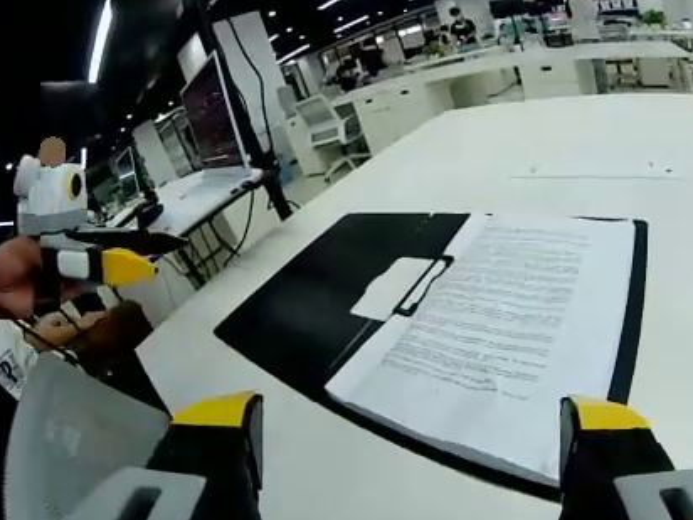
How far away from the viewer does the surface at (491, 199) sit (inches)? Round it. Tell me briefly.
In camera coordinates, the surface at (491, 199) has a depth of 19 in.

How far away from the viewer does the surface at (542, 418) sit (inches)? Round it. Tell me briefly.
In camera coordinates, the surface at (542, 418) has a depth of 7 in.

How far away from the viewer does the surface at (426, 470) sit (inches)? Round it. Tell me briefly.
In camera coordinates, the surface at (426, 470) has a depth of 8 in.

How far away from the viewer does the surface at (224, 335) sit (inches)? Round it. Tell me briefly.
In camera coordinates, the surface at (224, 335) has a depth of 18 in.

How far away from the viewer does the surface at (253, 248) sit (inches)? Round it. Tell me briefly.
In camera coordinates, the surface at (253, 248) has a depth of 28 in.

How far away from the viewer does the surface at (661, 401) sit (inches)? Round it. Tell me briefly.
In camera coordinates, the surface at (661, 401) has a depth of 6 in.

